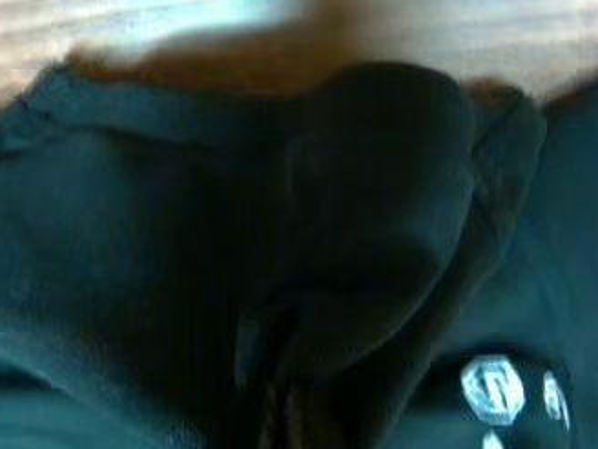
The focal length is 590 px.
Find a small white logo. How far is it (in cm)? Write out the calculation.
Position in the image: (493, 386)
Opposite edges: (463, 390), (522, 390)
Size in the image = 522 - 463 = 59 px
True size ≈ 2.1 cm
Distance = focal length * true size / size in the image = 590 * 2.1 / 59 = 21.0 cm
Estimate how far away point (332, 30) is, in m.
0.181
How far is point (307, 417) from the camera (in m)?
0.075
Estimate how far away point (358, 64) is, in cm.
18.4
